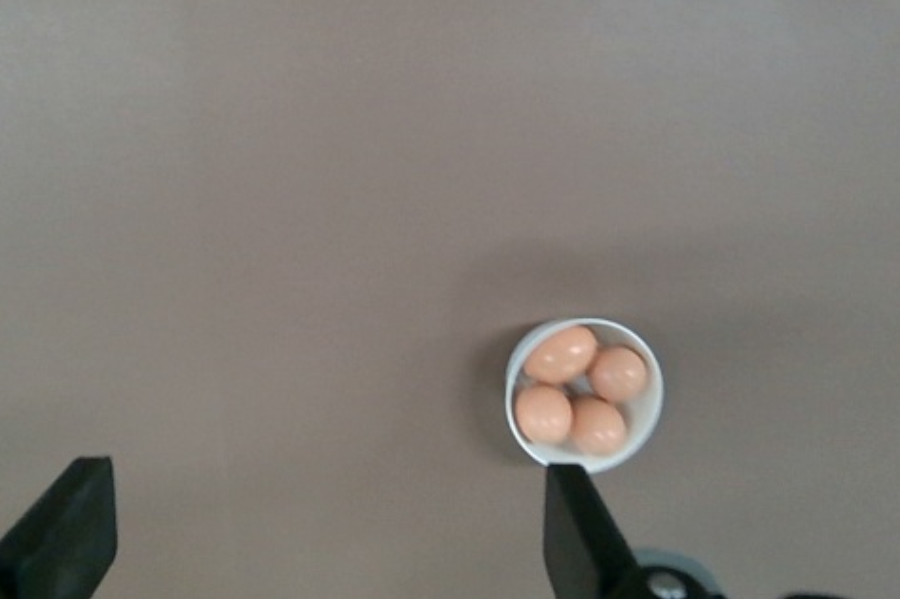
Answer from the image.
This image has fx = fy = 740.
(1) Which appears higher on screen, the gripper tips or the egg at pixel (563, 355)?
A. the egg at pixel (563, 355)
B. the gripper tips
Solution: A
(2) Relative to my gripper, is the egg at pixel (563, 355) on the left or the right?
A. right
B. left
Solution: A
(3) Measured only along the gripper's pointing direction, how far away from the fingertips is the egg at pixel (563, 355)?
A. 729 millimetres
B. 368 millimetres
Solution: B
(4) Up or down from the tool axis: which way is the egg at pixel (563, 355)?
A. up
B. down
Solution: B
